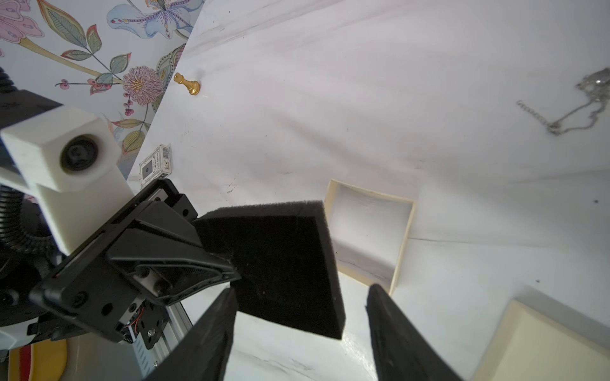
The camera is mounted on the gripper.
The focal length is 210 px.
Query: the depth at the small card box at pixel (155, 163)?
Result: 464 millimeters
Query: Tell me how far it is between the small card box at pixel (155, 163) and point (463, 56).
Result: 547 millimeters
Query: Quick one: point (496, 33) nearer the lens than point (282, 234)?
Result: No
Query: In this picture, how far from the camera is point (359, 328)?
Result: 224 millimeters
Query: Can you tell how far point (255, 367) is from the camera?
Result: 277 millimeters
